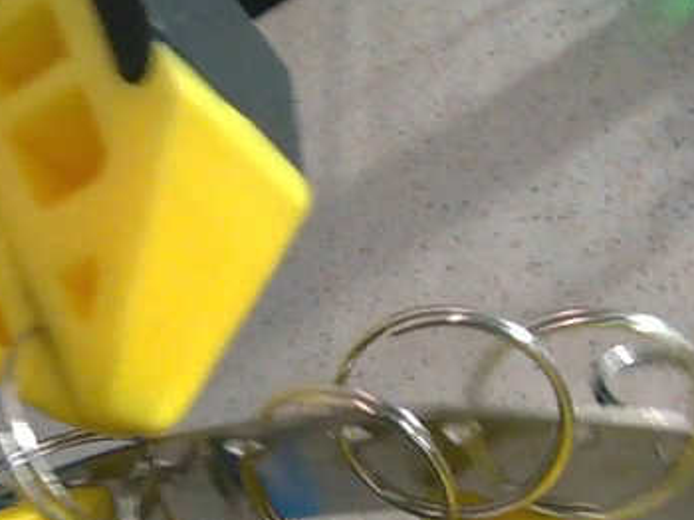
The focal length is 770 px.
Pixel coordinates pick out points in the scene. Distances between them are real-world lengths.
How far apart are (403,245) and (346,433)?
0.341 m

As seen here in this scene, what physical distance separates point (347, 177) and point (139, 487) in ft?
1.305

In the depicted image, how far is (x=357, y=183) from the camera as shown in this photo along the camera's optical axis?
468 millimetres

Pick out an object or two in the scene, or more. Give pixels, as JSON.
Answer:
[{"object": "keyring", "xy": [415, 435]}]

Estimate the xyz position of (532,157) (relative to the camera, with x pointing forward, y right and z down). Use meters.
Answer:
(0.414, 0.095, -0.053)

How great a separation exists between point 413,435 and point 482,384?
10.59 inches

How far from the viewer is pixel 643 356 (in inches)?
12.38

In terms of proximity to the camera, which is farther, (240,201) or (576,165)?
(576,165)

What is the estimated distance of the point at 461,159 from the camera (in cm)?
43.9

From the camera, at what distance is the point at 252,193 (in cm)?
8.7

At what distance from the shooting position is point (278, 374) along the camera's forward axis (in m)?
0.409

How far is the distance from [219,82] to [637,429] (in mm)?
58

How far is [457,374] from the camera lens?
0.358 metres

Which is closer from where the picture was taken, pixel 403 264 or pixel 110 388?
pixel 110 388

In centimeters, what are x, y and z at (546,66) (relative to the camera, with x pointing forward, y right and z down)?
(45.0, 11.2, -11.0)

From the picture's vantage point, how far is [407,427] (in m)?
0.079

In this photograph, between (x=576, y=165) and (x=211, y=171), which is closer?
(x=211, y=171)

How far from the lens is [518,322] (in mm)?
360
